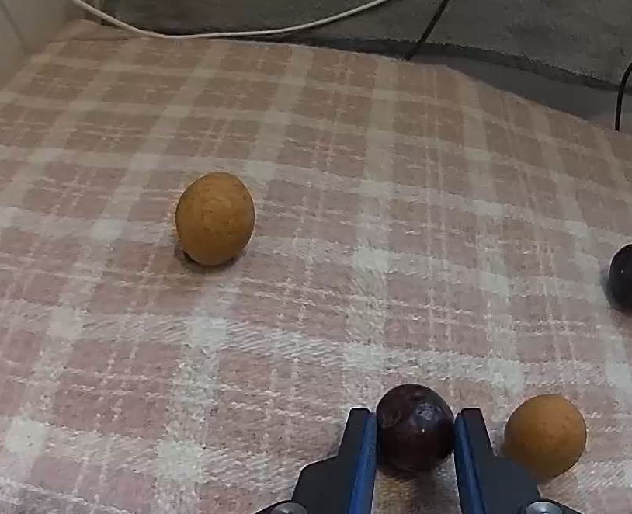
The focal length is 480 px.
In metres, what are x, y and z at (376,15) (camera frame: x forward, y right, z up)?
(0.277, 0.031, 0.155)

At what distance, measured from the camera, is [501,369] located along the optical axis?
14.6cm

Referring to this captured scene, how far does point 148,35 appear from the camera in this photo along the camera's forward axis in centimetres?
25.7

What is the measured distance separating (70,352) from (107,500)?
46mm

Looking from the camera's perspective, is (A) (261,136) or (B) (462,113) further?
(B) (462,113)

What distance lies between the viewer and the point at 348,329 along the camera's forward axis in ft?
0.487

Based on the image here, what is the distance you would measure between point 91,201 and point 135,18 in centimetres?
18.1

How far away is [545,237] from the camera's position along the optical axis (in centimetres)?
19.2

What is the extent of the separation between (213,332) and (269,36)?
0.227 m

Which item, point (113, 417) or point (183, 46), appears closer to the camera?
point (113, 417)

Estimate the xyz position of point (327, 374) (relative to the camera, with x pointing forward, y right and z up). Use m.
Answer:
(0.137, 0.003, -0.034)

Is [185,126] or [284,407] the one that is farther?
[185,126]

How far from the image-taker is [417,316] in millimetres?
156

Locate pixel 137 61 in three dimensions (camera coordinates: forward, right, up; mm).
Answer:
(239, -104, 108)

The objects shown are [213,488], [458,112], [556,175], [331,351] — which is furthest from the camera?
[458,112]

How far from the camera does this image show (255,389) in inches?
5.14

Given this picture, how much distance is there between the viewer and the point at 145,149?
192 mm

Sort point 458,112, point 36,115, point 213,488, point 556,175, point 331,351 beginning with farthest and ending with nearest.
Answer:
1. point 458,112
2. point 556,175
3. point 36,115
4. point 331,351
5. point 213,488

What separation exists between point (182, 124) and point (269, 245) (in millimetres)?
82

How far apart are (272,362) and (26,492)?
8.2 centimetres

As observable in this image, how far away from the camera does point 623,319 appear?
16.7cm

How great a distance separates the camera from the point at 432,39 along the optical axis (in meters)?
0.281

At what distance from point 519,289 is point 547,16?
8.06 inches
